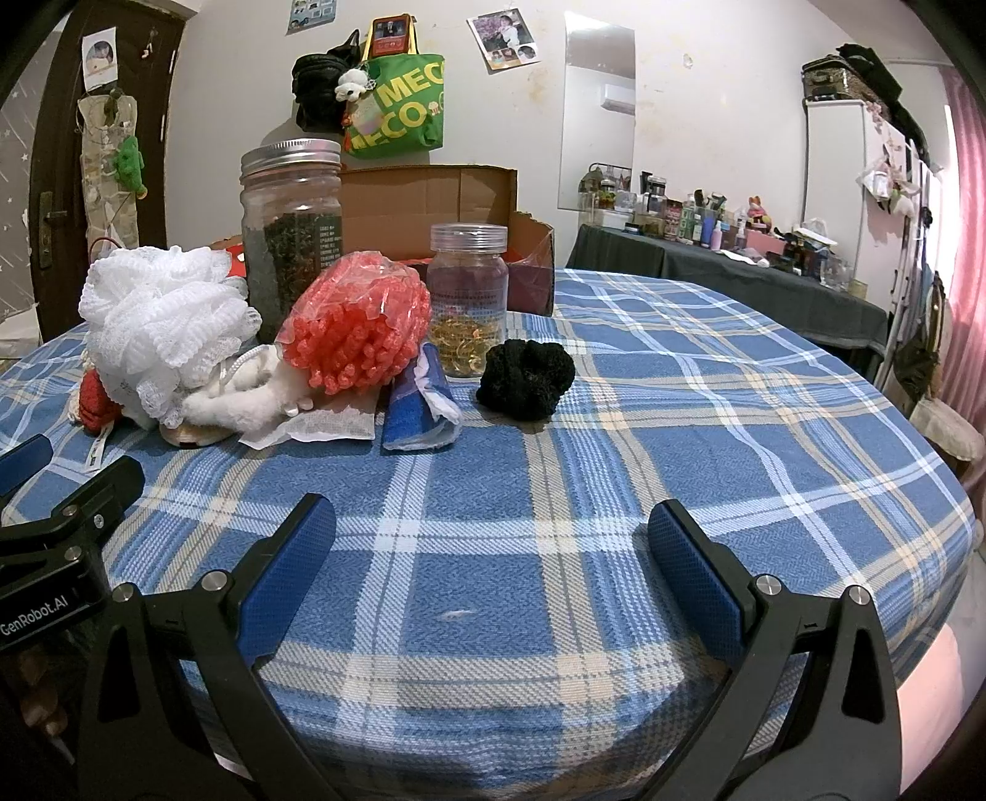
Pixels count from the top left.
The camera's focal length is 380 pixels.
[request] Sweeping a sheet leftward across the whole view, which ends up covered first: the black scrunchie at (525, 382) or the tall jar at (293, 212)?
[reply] the black scrunchie
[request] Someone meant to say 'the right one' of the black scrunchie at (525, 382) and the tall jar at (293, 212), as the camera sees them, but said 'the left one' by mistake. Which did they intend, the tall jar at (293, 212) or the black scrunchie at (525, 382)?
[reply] the black scrunchie
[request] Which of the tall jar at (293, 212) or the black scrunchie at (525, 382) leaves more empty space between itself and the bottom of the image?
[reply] the tall jar
